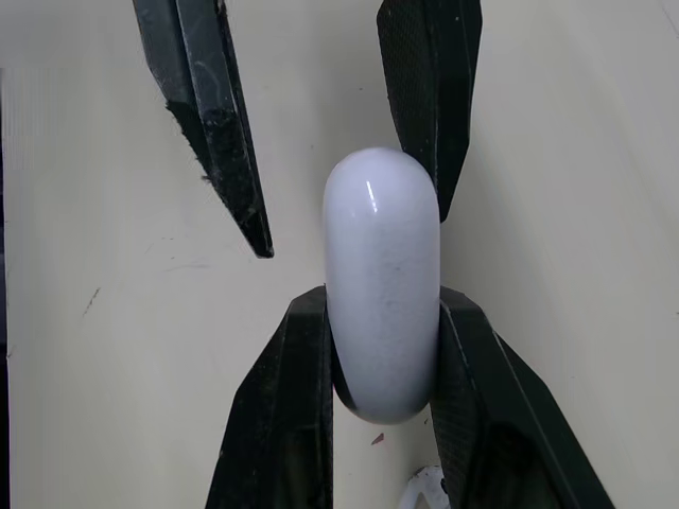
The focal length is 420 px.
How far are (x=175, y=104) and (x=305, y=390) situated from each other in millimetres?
54

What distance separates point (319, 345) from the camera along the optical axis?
0.067 m

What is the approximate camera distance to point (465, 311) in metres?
0.073

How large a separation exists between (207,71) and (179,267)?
12.6 centimetres

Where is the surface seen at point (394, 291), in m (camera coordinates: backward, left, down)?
(-0.067, -0.008, 0.006)

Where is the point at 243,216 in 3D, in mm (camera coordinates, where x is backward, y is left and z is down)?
(-78, 18, -7)

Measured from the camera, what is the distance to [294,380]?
0.206 ft

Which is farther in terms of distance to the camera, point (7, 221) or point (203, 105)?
point (7, 221)

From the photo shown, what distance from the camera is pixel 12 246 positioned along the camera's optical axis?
0.182 meters

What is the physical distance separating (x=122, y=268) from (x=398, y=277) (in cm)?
15.6

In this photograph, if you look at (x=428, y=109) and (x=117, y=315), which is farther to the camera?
(x=117, y=315)

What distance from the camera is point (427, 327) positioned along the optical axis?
0.070 metres

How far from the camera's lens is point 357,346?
7.0 cm

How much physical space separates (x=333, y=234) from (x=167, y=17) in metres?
0.047

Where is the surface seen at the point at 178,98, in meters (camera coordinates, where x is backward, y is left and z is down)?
(-0.073, 0.029, -0.028)

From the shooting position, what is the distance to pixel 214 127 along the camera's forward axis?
73mm

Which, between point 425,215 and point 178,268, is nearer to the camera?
point 425,215

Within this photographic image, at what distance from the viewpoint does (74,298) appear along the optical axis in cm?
17.6

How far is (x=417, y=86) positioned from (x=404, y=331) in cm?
5.1

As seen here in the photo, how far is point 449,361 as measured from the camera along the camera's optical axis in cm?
6.9
